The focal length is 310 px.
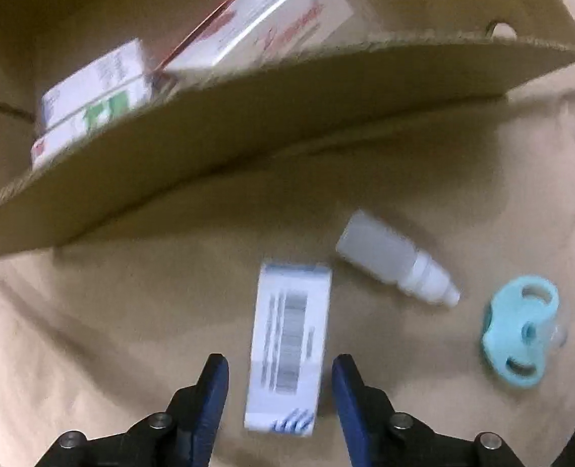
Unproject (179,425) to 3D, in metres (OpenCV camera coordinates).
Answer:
(-0.031, 0.054, 0.071)

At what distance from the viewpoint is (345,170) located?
136mm

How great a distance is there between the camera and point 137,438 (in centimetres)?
6.2

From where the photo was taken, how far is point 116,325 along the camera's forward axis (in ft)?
0.415

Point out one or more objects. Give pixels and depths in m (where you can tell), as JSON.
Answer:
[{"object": "white barcode-printed carton", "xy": [290, 346]}, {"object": "mint-green pacifier", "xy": [519, 331], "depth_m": 0.107}]

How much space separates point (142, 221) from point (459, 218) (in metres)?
0.148

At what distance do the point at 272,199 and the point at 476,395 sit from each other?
133 millimetres

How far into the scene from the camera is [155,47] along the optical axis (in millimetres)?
146

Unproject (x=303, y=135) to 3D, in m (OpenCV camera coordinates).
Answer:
(0.007, -0.044, 0.132)

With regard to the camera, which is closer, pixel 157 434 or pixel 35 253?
pixel 157 434

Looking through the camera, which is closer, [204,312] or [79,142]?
[79,142]

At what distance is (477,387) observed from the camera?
0.366ft

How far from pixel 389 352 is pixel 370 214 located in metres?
0.060

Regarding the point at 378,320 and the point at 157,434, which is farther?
the point at 378,320

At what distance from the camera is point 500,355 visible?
0.352 feet

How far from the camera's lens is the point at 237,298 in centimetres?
12.6

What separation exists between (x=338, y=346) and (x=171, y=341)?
73mm

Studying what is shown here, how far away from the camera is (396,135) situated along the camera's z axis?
13.8cm
